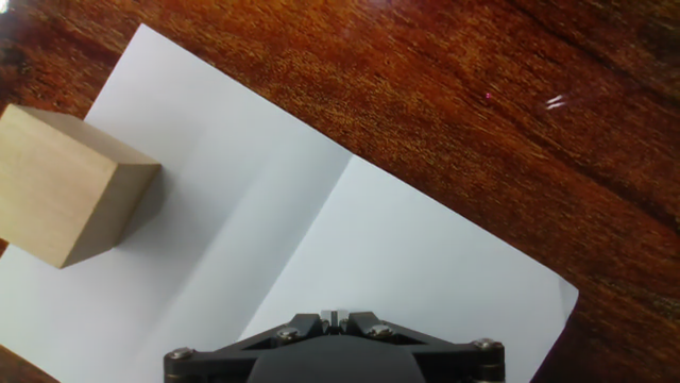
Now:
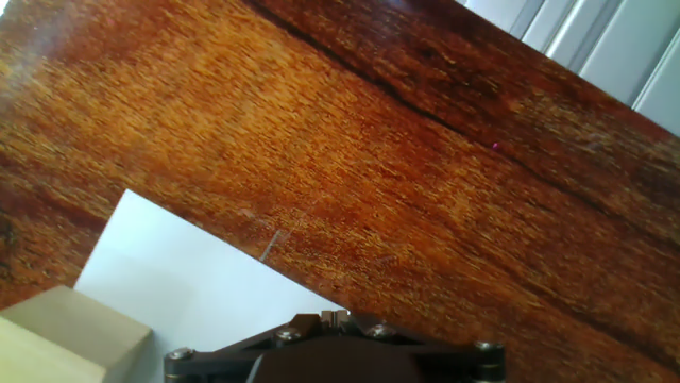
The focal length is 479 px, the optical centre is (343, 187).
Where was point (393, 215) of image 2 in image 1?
[404, 63]
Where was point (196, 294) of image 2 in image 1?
[205, 132]
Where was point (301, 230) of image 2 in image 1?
[312, 74]
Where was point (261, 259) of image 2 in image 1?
[273, 100]
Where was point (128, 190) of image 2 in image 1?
[142, 25]
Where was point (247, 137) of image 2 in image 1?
out of view
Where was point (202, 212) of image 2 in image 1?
[215, 50]
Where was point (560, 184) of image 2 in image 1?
[568, 38]
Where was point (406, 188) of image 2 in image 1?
[418, 36]
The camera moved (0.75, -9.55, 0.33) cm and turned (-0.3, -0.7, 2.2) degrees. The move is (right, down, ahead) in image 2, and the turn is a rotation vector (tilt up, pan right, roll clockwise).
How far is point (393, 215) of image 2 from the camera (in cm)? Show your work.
Same point in image 1: (404, 63)
Lens distortion: small
Corrected for the turn = (404, 63) rotated by (0.3, 0.7, -2.2) degrees = (405, 58)
Disparity in y = 58 - 215 = -157 px
Pixels from centre = 58 - 187 = -129 px
Depth = (focal length * move down - pixels from centre * move ahead) / disparity = (479 * (-9.55) - (-129) * 0.33) / (-157) = (-4574.45 - (-42.57)) / (-157) = -4531.88 / (-157) = 28.9 cm
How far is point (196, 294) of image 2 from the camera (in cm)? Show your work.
Same point in image 1: (205, 132)
Lens distortion: small
Corrected for the turn = (205, 132) rotated by (0.3, 0.7, -2.2) degrees = (209, 135)
Disparity in y = 135 - 294 = -159 px
Pixels from centre = 135 - 187 = -52 px
Depth = (focal length * move down - pixels from centre * move ahead) / disparity = (479 * (-9.55) - (-52) * 0.33) / (-159) = (-4574.45 - (-17.16)) / (-159) = -4557.29 / (-159) = 28.7 cm
